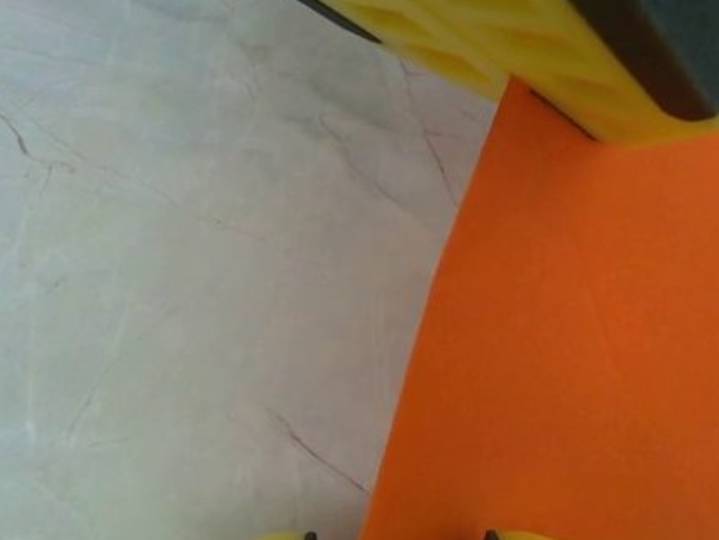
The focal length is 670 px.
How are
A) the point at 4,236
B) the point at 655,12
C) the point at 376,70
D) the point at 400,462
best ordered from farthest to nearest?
the point at 376,70
the point at 4,236
the point at 400,462
the point at 655,12

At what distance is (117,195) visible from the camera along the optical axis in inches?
4.90

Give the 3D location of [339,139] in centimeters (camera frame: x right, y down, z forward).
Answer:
(-0.4, -2.6, 13.5)

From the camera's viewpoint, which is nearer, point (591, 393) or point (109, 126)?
point (591, 393)

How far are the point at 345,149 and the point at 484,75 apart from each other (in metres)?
0.057

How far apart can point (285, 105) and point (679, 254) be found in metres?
0.080

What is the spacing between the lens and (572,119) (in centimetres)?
8.7

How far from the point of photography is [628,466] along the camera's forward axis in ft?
0.348

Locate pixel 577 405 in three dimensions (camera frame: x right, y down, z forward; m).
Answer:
(0.035, 0.022, 0.104)

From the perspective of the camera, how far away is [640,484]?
0.350ft

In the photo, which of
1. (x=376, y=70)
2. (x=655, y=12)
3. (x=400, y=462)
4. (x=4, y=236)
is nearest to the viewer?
(x=655, y=12)

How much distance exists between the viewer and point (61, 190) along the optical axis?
0.124 metres

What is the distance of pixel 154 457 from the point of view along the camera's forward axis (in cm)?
10.8

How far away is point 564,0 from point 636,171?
2.78 inches

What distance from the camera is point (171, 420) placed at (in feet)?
0.361

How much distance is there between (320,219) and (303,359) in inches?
1.09

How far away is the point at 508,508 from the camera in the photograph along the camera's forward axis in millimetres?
101

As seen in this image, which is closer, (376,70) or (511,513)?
(511,513)

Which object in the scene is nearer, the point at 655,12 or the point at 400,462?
the point at 655,12

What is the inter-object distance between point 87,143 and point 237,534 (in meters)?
0.076

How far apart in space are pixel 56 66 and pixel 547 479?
0.118 meters

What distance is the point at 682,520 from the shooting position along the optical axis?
0.108 metres

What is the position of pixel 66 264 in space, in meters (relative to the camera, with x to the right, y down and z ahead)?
(-0.051, -0.001, 0.118)
